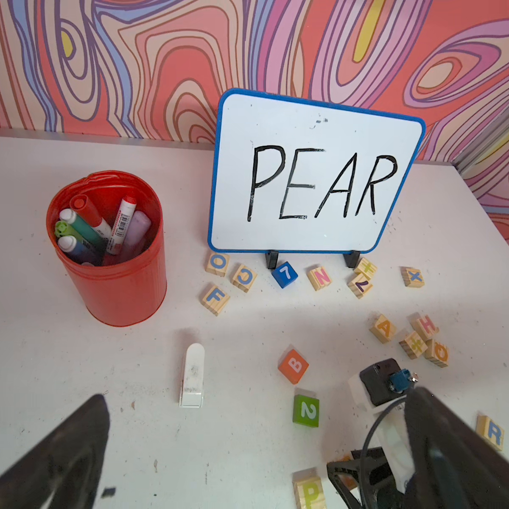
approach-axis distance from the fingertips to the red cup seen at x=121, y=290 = 17.1 centimeters
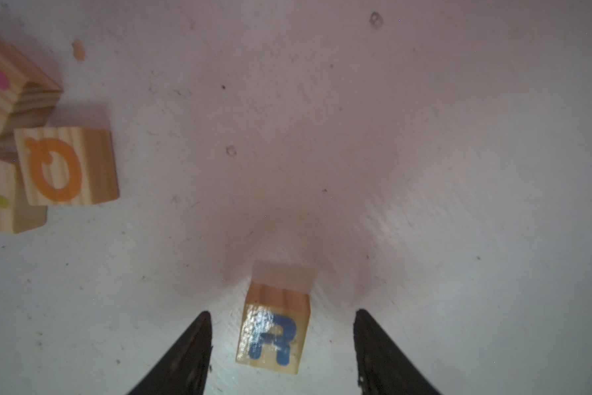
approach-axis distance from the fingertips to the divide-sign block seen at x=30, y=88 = 3.5 centimeters
